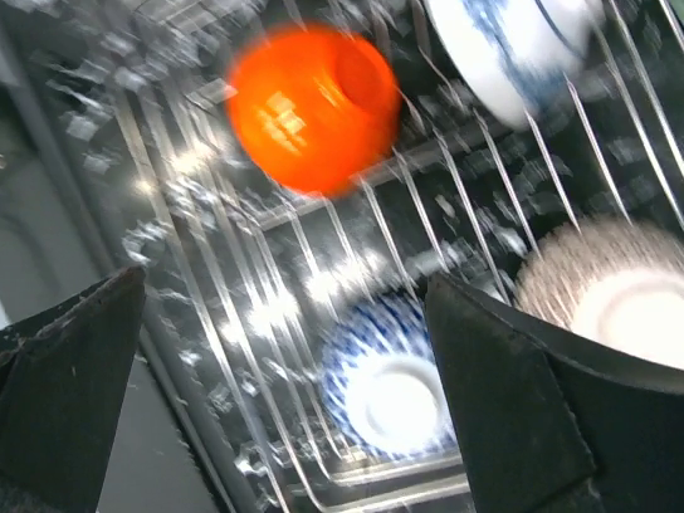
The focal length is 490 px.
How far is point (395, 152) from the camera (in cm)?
38.0
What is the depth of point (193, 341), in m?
0.433
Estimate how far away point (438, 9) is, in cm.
25.1
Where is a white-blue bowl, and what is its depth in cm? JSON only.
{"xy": [380, 384], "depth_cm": 31.2}
